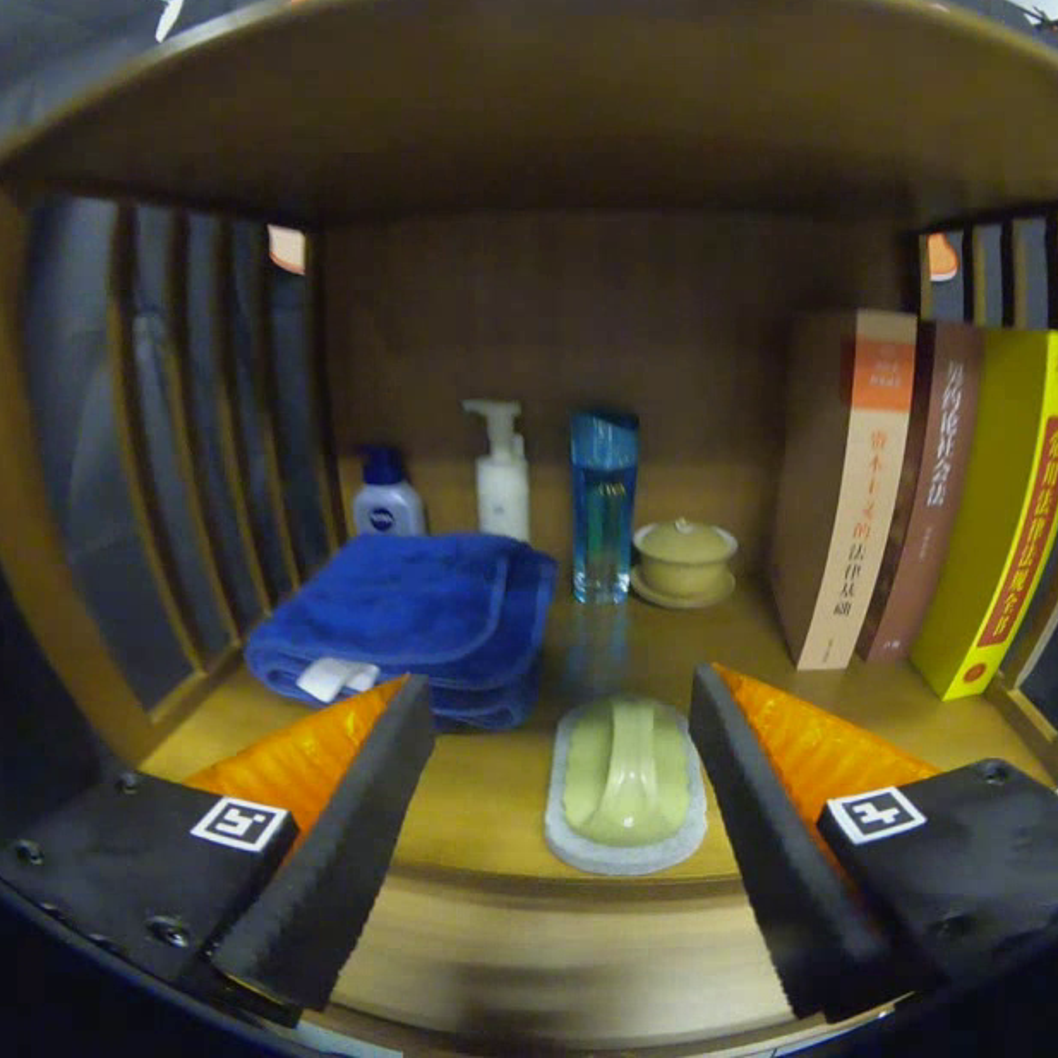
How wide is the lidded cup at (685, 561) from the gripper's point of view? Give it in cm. Around 7.7 cm, I'd say.
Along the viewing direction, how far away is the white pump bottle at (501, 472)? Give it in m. 0.467 m.
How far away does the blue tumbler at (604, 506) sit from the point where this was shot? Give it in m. 0.443 m or so.
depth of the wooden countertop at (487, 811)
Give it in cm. Around 24.0 cm.
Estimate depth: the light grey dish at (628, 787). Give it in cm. Looks like 20.5 cm.
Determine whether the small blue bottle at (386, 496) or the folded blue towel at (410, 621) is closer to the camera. It's the folded blue towel.
